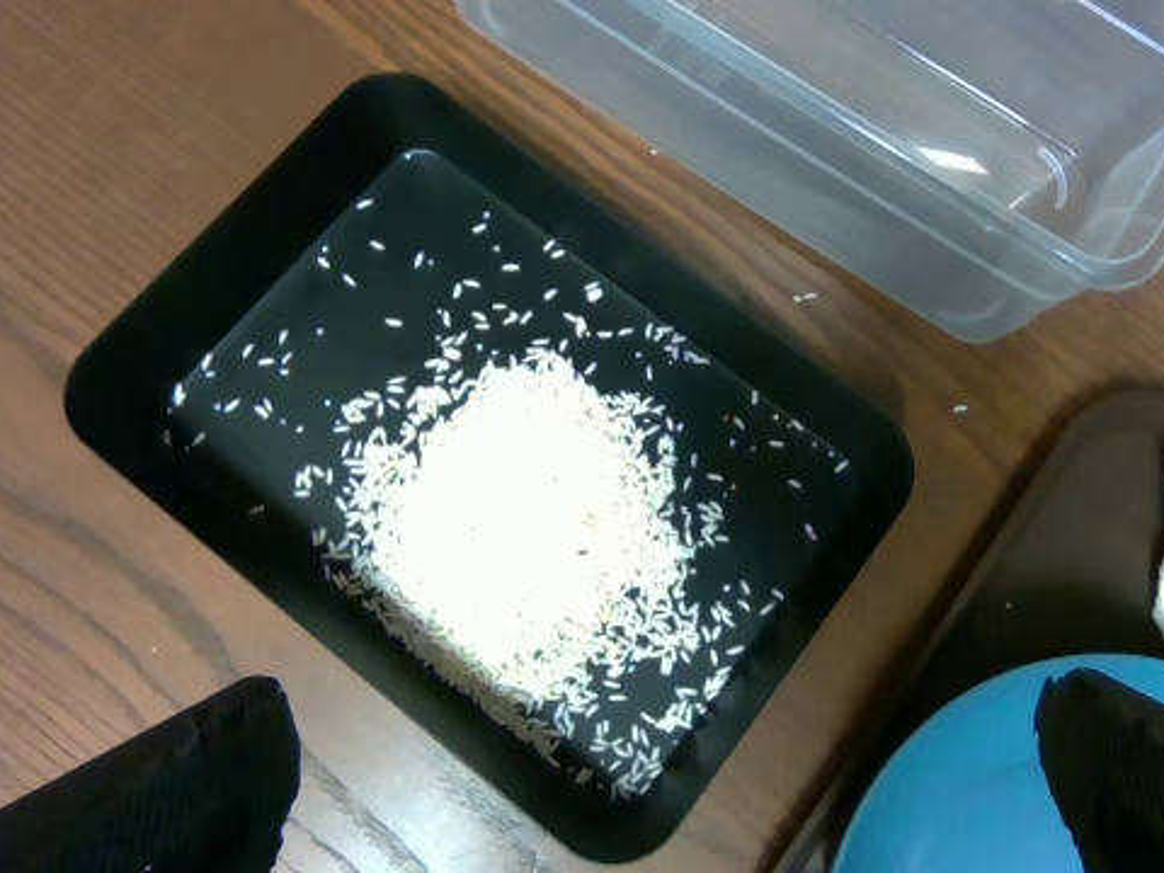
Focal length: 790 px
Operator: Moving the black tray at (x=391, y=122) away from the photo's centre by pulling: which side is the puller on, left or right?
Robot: Left
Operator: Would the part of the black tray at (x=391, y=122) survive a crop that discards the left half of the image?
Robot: No
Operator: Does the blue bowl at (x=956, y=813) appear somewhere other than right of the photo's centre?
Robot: No
